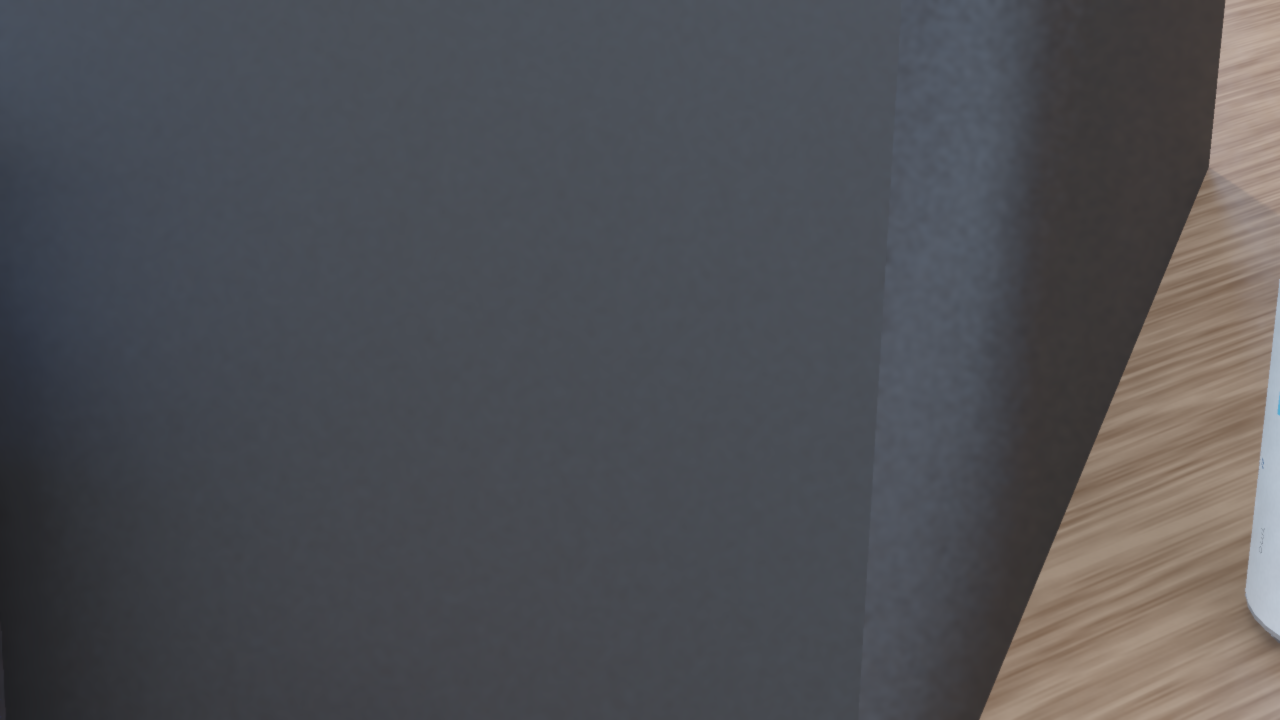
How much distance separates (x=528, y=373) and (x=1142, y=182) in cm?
27.8

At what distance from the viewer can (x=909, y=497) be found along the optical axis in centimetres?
48.6

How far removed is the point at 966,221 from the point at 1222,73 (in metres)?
0.43

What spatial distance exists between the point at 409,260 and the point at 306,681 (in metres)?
0.07

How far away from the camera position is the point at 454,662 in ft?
1.59

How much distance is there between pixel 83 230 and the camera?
1.562ft

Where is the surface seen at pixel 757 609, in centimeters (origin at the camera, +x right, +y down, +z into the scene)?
(1.6, 3.4, 46.8)

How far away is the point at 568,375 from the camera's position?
0.46m

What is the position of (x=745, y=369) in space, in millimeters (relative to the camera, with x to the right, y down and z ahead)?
(14, 1, 455)

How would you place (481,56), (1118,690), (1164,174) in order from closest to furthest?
(481,56) < (1118,690) < (1164,174)

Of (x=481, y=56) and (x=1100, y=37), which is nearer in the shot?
(x=481, y=56)

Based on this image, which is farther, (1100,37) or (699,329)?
(1100,37)

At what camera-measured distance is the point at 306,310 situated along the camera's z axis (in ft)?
1.54

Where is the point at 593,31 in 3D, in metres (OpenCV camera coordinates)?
(-0.006, -0.043, 0.443)

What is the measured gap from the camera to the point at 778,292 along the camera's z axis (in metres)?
0.45

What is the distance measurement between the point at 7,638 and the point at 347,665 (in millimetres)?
54

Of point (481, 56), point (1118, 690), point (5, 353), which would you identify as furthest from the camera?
point (1118, 690)

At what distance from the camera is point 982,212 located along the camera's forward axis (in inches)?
20.24

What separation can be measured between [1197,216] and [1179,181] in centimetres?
3.3

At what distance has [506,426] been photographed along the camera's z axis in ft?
1.54

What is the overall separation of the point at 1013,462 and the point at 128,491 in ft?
0.54

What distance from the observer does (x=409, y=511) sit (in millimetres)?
478
